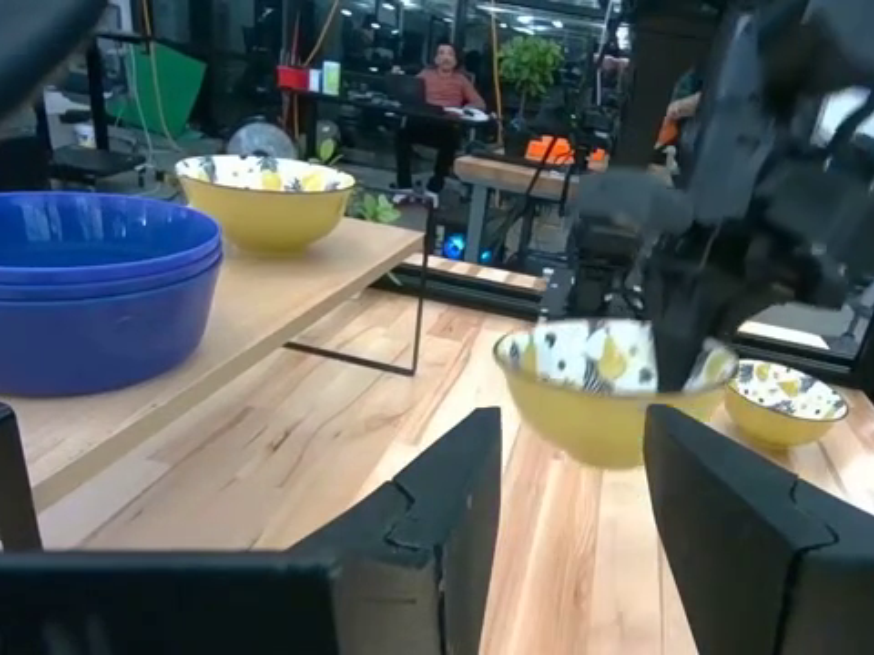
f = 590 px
**Question:** Does the patterned bowl seen at (x=275, y=199) lie left or right of the jaws?
**Answer:** Left, as far as I can tell.

**Question:** Does the blue bowl seen at (x=60, y=346) lie left or right of the jaws?
**Answer:** Left, as far as I can tell.

**Question:** The patterned bowl seen at (x=275, y=199) relative to the end effector axis, up/down, as seen from the wrist camera?
**Answer:** Should be 0.3 inches up.

**Question:** Tell me the along-axis distance from the gripper's tips to the blue bowl seen at (x=60, y=346).
**Answer:** 4.4 inches along the approach axis.

**Question:** Depth reading at the patterned bowl seen at (x=275, y=199)?
**Answer:** The camera is 15.1 inches from the patterned bowl seen at (x=275, y=199).

